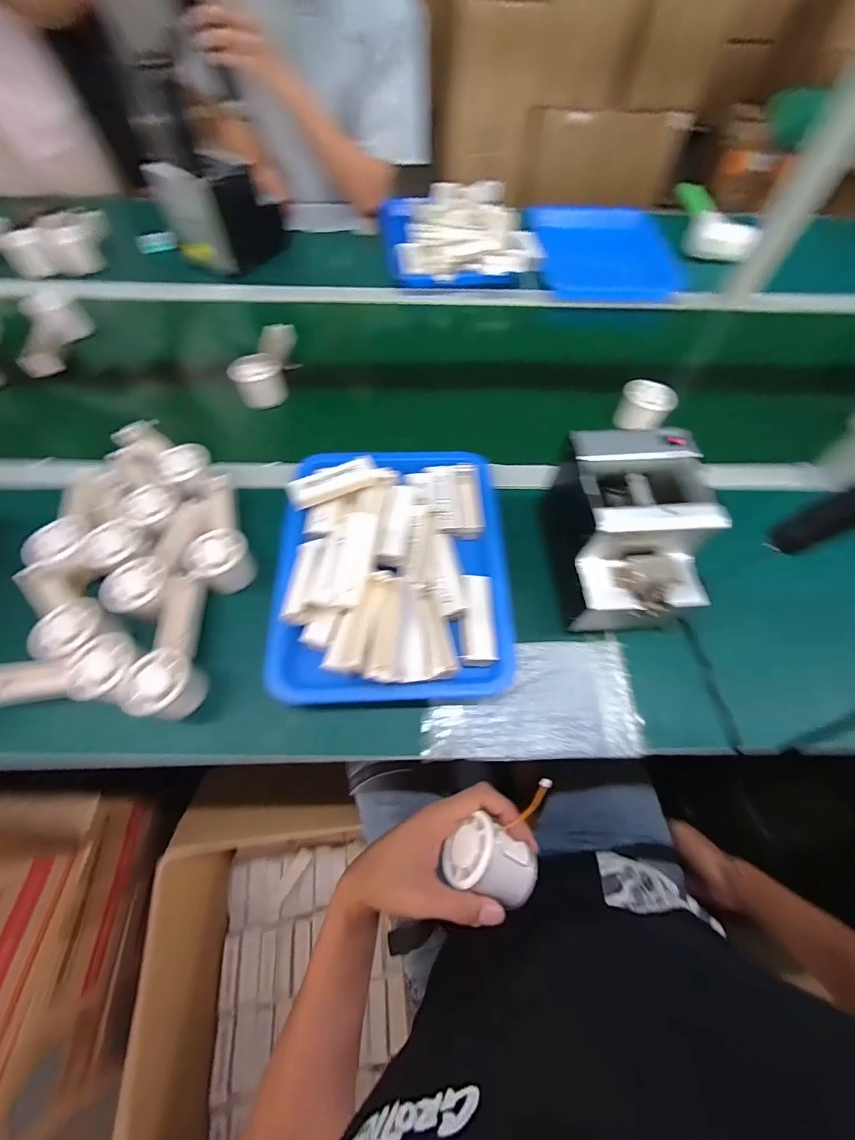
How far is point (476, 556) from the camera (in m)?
0.453
